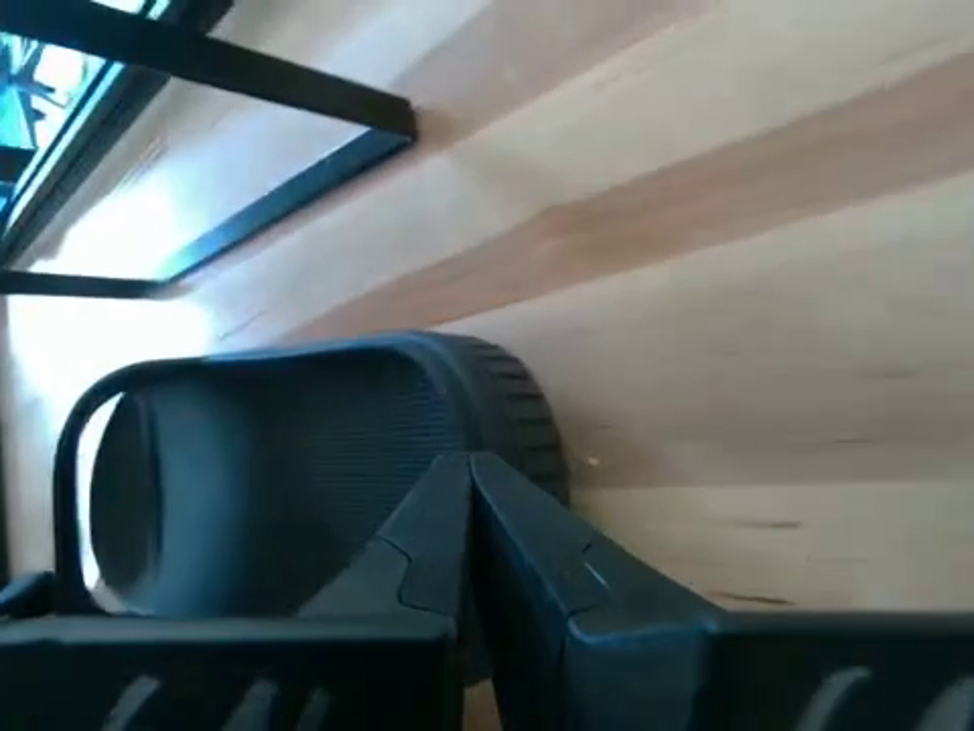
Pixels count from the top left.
Question: How far does the textured footbed sit from the gripper fingertips? No need to be exact. Reply in plain English.
Answer: The gap from the gripper tips to the textured footbed is around 12 cm.

